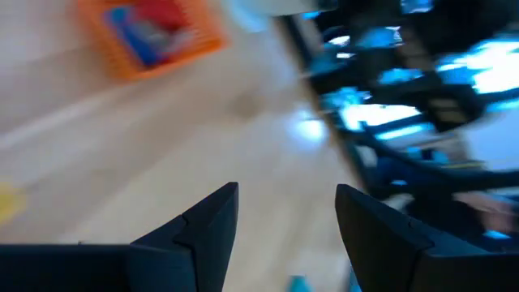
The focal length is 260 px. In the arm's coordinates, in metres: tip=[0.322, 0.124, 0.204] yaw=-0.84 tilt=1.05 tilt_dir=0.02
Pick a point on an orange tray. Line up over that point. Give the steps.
Orange tray: pixel (209, 40)
Spot straight below the gripper: (98, 225)
Gap right in the picture ~ 0.080 m
Gap up in the picture ~ 0.254 m
Picture right, in the arm's axes = (cos(yaw), sin(yaw)) = (cos(-0.84), sin(-0.84)) = (0.667, -0.745)
Picture up, in the arm's axes = (-sin(yaw), cos(yaw)) = (0.745, 0.667)
Move = gap right * picture right + gap up * picture up = 0.080 * (0.667, -0.745) + 0.254 * (0.745, 0.667) = (0.243, 0.110) m
Goal = tip + move = (0.322, 0.124) + (0.243, 0.110) = (0.565, 0.234) m
Length of the move = sqrt(0.243**2 + 0.110**2) = 0.267 m
Lined up before the move (within 0.02 m)? 0.267 >= 0.02, so no
